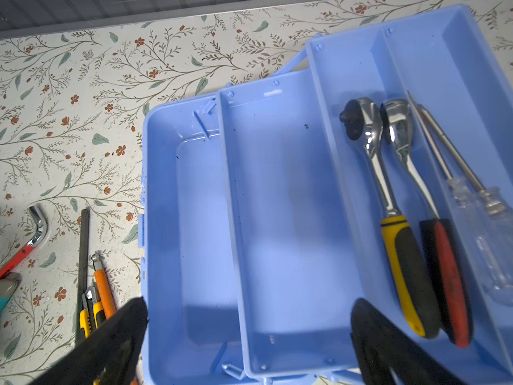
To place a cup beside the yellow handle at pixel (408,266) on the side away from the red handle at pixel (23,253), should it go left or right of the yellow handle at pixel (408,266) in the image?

Right

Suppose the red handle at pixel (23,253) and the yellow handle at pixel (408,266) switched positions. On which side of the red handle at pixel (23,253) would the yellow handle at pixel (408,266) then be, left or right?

Left

